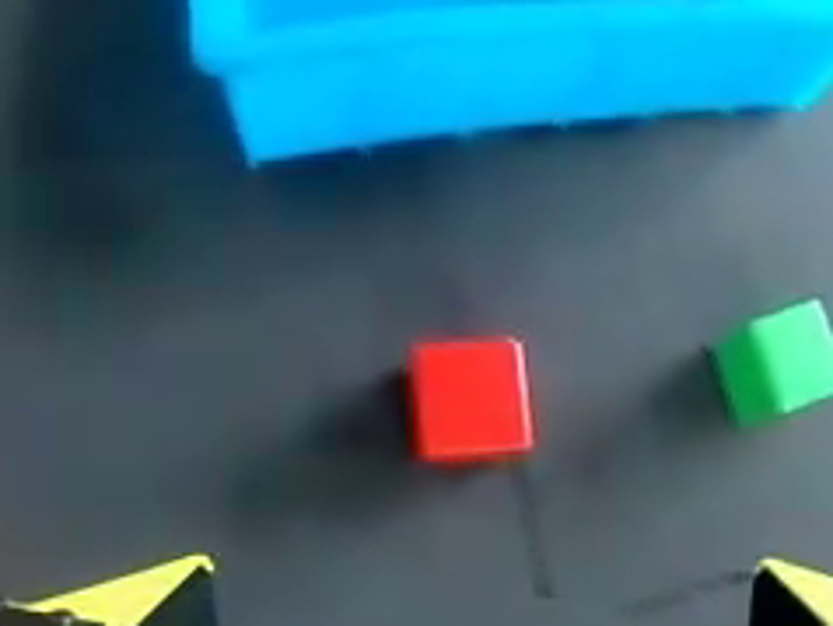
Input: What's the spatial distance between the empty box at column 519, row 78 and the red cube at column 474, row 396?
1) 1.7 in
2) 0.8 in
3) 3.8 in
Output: 3) 3.8 in
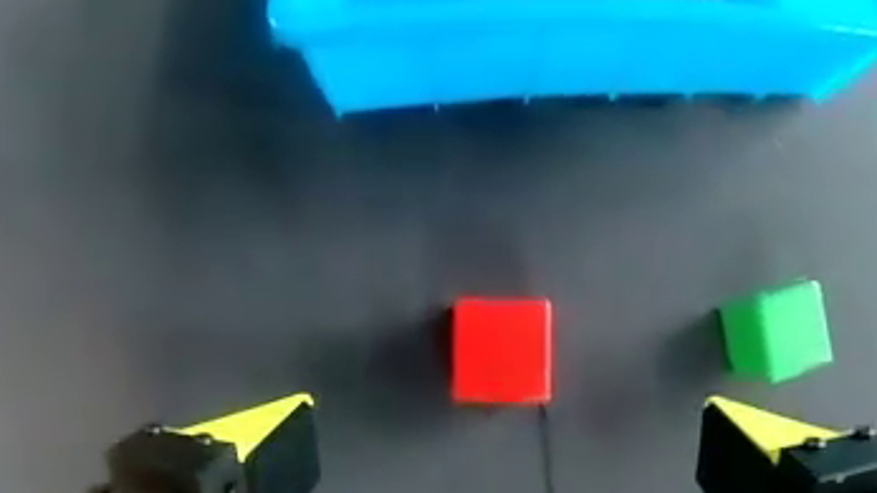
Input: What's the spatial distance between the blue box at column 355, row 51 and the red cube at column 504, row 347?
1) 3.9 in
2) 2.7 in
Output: 1) 3.9 in
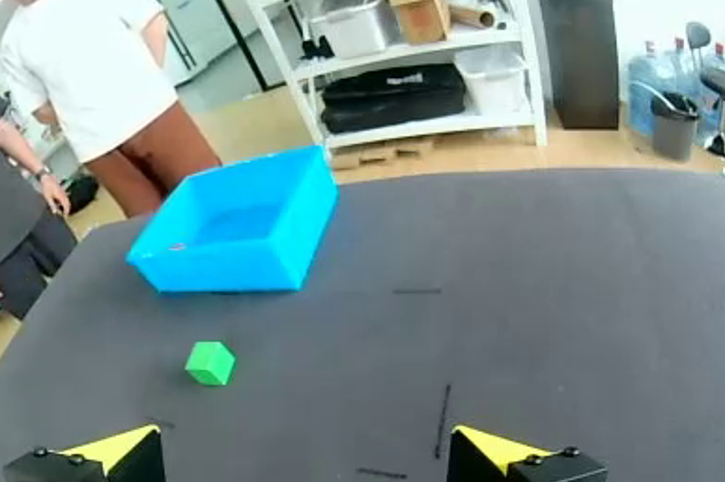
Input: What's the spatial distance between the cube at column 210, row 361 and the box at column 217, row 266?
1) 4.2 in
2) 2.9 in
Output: 1) 4.2 in
